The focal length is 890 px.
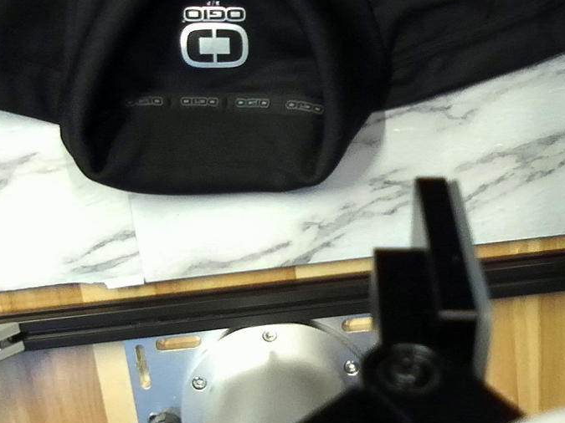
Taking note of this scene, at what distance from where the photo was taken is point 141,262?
544 mm

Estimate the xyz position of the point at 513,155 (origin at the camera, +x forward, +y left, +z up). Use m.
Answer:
(0.516, -0.137, 0.033)

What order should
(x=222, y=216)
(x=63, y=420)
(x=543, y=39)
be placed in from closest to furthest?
(x=543, y=39) < (x=222, y=216) < (x=63, y=420)

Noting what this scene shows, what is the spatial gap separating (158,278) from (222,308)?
0.141 feet

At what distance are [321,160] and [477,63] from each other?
10.6 cm

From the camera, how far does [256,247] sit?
539 millimetres

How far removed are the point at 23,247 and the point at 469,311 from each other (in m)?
0.470

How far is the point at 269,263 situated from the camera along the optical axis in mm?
542

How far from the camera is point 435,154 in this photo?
517 millimetres

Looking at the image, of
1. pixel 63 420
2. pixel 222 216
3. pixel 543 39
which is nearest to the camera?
pixel 543 39

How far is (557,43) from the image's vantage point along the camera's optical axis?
49.2cm

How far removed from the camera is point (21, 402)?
1.911 feet

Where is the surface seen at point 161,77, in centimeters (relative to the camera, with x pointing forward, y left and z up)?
(49.2, 6.7, 7.5)

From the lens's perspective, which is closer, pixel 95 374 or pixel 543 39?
pixel 543 39

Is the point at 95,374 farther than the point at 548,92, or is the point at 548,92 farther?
the point at 95,374

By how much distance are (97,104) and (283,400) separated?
188 mm

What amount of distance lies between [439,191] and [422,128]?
0.392 metres

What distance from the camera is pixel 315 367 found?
1.637 ft

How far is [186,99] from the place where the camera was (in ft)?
1.620

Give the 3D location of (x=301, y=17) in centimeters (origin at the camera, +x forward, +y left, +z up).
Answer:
(47.6, -1.1, 10.5)

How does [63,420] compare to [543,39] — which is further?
[63,420]

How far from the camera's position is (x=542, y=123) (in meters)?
0.509

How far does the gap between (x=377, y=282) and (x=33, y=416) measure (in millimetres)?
508
